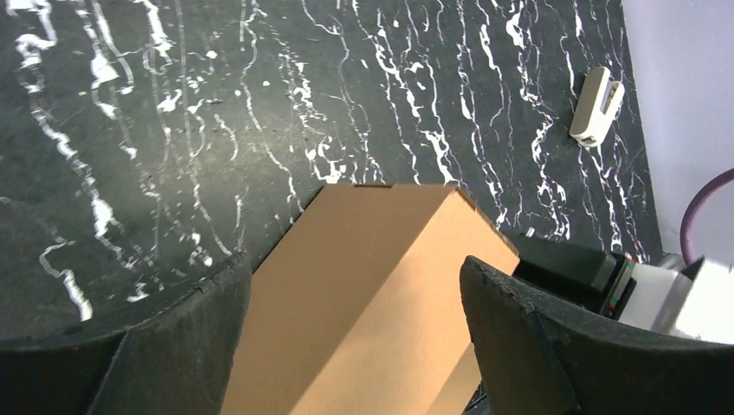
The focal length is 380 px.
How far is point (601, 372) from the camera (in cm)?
6.1
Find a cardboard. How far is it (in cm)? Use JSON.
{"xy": [355, 347], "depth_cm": 17.0}
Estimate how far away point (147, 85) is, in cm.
29.1
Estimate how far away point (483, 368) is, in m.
0.120
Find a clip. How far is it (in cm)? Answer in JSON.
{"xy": [602, 91], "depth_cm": 49.4}
